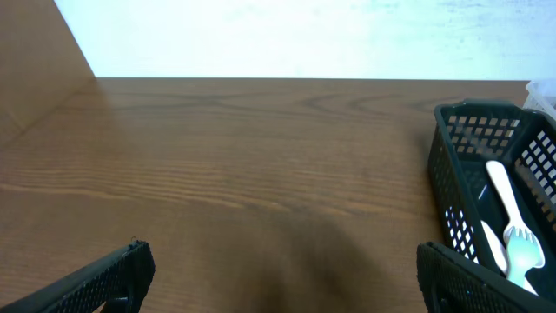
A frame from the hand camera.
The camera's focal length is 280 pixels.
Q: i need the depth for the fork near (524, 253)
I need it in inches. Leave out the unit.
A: 10.9
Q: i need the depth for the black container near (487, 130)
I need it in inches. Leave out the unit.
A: 14.6
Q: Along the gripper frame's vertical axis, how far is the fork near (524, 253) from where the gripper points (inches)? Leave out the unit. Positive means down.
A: 5.3
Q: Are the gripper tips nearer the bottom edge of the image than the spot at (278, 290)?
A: no
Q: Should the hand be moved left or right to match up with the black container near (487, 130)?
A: right
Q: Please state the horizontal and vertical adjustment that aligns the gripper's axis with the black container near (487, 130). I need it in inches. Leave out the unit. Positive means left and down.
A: (-10.8, 2.4)
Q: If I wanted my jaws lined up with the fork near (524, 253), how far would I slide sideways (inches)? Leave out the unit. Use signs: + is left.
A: -9.5
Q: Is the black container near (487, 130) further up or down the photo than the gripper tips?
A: up
